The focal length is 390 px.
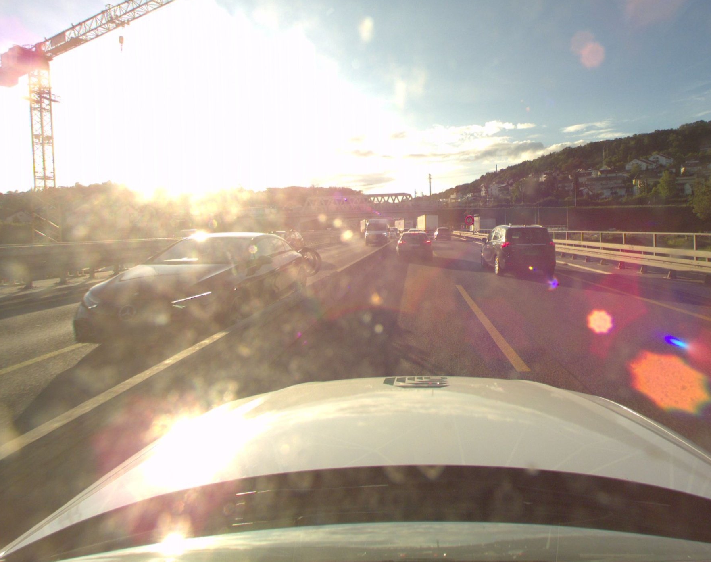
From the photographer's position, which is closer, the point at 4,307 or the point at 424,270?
the point at 4,307

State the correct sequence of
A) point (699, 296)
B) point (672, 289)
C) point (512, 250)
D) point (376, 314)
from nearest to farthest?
1. point (376, 314)
2. point (699, 296)
3. point (672, 289)
4. point (512, 250)

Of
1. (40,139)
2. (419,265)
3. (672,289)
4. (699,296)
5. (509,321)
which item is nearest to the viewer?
(509,321)

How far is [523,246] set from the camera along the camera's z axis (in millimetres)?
10846

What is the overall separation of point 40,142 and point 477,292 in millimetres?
68633

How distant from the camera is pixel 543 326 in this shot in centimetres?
584

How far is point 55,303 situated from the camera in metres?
9.72

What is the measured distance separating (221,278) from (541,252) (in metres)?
8.76

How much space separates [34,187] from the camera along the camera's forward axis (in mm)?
57045

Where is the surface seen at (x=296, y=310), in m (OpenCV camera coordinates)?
(-0.81, 0.40, 5.93)

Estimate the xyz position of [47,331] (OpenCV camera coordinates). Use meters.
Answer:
(-4.74, 0.72, 7.06)

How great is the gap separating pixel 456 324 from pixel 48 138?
68798 mm

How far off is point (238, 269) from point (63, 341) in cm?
245

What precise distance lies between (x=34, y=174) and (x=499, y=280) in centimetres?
6663

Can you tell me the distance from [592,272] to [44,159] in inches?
2709

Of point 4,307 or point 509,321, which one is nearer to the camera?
point 509,321

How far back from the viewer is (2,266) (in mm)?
10786

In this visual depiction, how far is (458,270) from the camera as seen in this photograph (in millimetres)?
13901

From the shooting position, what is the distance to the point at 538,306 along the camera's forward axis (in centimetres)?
739

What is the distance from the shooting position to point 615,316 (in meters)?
6.25

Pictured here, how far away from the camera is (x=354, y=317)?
6.99 meters

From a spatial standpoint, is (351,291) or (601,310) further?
(351,291)

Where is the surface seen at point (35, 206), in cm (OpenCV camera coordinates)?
(-4141, -1008, 5715)
